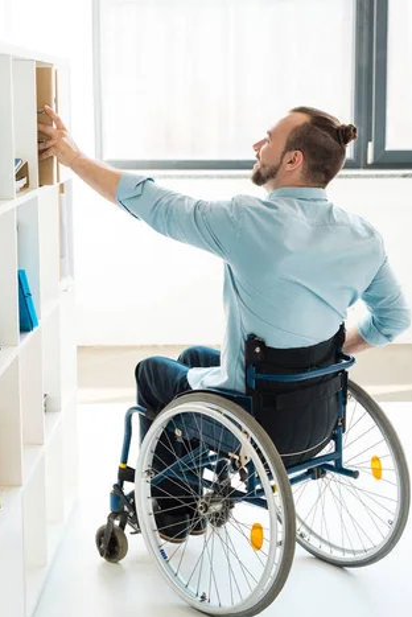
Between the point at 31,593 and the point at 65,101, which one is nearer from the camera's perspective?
the point at 31,593

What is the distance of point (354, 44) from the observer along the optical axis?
533 centimetres

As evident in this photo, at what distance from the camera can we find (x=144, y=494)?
2510 millimetres

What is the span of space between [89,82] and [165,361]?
2.95 m

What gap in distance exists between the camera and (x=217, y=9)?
526 cm

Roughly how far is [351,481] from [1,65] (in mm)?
1829

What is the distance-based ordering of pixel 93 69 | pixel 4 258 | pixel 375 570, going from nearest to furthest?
1. pixel 4 258
2. pixel 375 570
3. pixel 93 69

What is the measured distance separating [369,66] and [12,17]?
182 cm

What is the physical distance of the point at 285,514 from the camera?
2.21m

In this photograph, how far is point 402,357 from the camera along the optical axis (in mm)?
5367

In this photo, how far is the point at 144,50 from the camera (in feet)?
17.4

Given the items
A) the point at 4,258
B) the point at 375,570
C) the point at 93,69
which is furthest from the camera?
the point at 93,69

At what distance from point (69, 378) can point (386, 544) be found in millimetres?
1065

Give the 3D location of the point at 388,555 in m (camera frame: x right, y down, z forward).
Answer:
(0.50, 0.67, 2.85)

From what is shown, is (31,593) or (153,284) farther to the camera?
(153,284)

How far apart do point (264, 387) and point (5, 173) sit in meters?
0.73

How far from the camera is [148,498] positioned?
251 centimetres

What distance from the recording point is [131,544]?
2887 mm

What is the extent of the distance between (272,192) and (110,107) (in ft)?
10.2

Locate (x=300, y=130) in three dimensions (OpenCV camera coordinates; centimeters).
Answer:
(22, -41, 240)

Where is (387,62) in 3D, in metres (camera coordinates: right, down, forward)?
(0.94, -1.27, 5.35)

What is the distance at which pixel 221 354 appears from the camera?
2.56 meters

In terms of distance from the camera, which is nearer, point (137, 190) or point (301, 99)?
point (137, 190)
